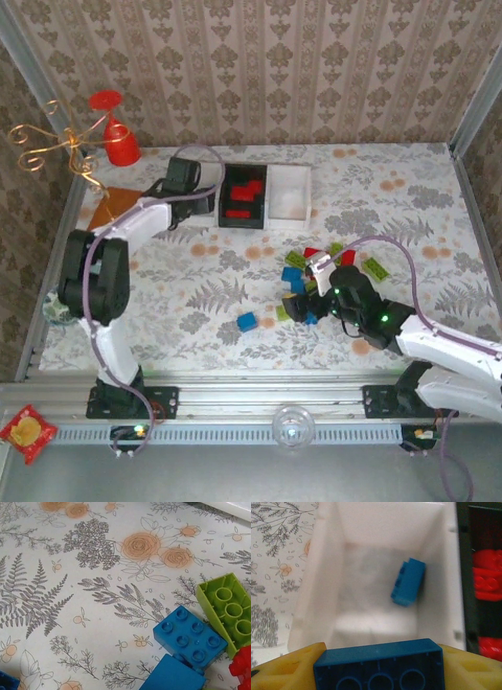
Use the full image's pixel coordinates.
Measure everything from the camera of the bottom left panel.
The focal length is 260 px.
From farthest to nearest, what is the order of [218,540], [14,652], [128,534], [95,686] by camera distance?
[128,534] → [218,540] → [14,652] → [95,686]

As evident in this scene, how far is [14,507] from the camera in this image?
1.162 ft

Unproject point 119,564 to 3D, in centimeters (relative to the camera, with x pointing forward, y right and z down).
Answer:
(26.6, -0.7, -3.2)

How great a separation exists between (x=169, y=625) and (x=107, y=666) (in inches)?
2.43

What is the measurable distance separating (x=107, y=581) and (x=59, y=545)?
3.28 inches

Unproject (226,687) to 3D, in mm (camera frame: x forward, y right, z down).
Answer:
(183, 75, 68)

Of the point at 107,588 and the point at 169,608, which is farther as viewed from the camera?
the point at 107,588

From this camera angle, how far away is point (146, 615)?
228 millimetres

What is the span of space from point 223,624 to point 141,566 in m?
0.100

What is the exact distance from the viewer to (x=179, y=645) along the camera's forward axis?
184 millimetres

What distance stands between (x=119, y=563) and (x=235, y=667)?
15.1cm

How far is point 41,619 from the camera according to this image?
244mm

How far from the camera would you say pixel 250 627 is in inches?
7.34

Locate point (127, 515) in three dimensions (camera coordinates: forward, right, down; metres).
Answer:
(0.307, 0.002, -0.094)

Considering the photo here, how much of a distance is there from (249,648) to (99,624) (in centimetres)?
12.4

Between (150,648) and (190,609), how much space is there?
5.0 centimetres

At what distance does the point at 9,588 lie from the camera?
27.3cm

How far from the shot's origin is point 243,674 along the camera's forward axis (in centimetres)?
17.1

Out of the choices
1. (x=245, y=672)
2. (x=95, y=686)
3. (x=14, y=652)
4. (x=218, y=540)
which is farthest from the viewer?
(x=218, y=540)

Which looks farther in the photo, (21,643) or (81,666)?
(21,643)

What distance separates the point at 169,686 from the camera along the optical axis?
16.0cm

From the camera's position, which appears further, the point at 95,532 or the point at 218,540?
the point at 95,532

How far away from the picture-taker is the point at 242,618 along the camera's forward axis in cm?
19.8
